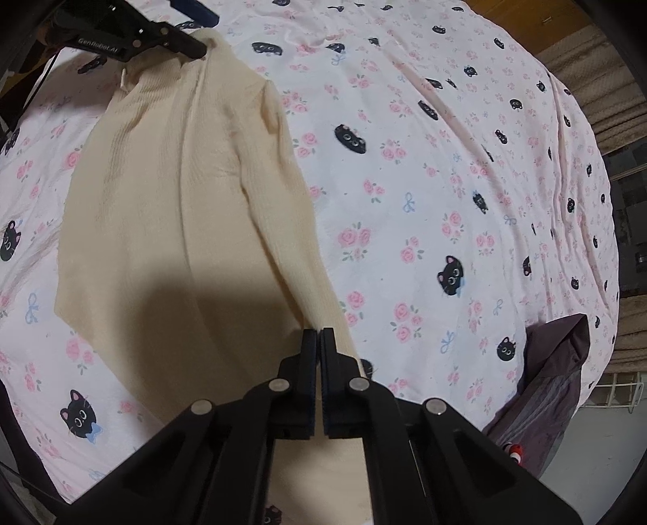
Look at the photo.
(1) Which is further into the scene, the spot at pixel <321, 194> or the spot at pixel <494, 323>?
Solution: spot at pixel <494, 323>
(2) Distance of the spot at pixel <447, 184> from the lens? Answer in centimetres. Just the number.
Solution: 21.1
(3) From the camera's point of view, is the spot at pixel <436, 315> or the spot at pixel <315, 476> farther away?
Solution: spot at pixel <436, 315>
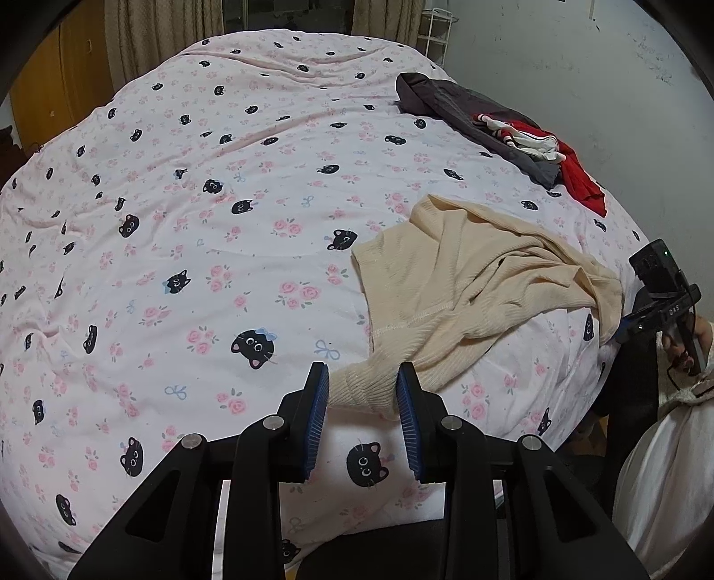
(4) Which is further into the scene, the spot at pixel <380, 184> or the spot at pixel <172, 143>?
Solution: spot at pixel <172, 143>
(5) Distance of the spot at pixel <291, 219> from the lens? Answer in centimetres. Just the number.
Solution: 27.0
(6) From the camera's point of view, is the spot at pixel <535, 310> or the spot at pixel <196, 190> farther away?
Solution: spot at pixel <196, 190>
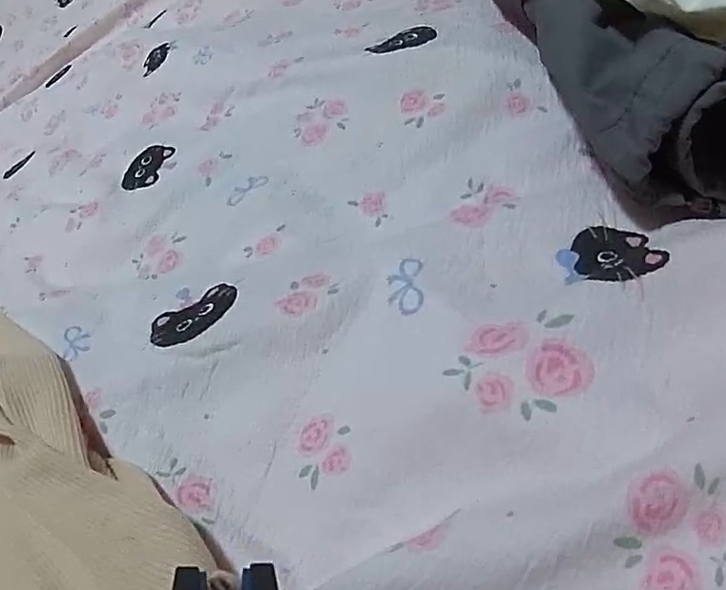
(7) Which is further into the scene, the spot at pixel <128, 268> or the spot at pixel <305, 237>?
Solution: spot at pixel <128, 268>
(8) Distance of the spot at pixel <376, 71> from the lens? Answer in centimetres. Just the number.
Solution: 24.4
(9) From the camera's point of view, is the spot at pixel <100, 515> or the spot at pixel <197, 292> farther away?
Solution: spot at pixel <197, 292>
